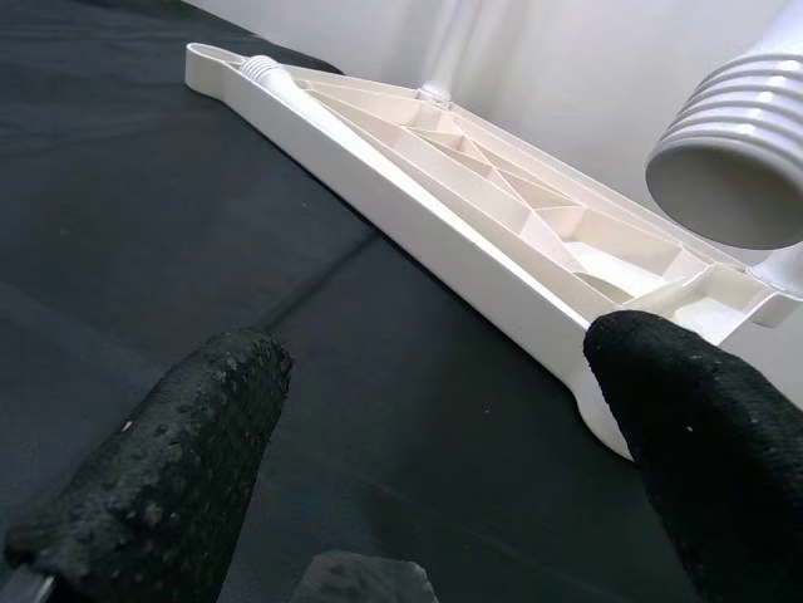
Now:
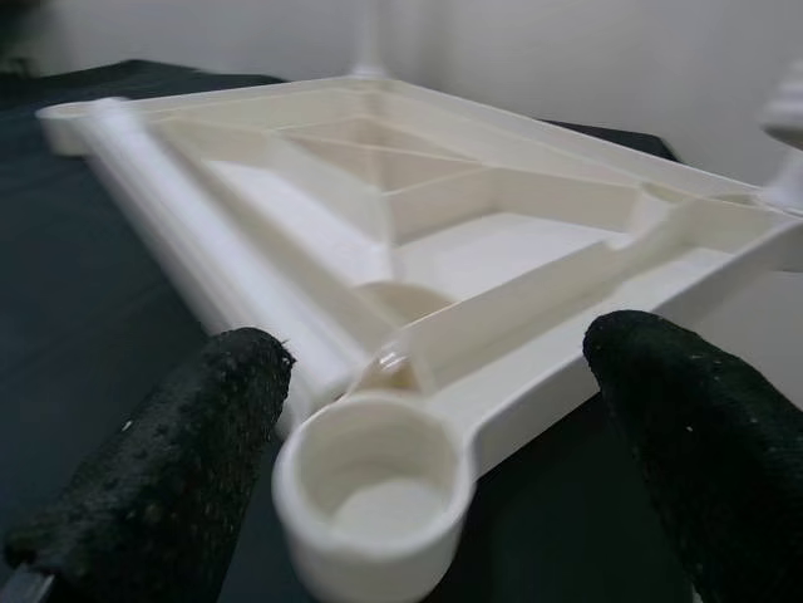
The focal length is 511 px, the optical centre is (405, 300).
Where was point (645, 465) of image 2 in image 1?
on the gripper
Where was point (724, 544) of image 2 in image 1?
on the gripper
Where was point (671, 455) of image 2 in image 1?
on the gripper
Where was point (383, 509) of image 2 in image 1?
hidden
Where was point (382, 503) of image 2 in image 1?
hidden
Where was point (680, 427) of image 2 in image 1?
on the gripper
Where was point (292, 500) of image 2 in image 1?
hidden
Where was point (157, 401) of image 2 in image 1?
on the gripper
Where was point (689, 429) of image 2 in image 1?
on the gripper
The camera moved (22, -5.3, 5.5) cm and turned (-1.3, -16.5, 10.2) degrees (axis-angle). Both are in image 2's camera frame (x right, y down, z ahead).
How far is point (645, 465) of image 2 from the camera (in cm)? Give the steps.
Match in image 1: it moves with the camera, so can't triangulate
Depth ≈ 8.4 cm
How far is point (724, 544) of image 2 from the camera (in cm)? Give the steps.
Match in image 1: it moves with the camera, so can't triangulate
Depth ≈ 6.6 cm
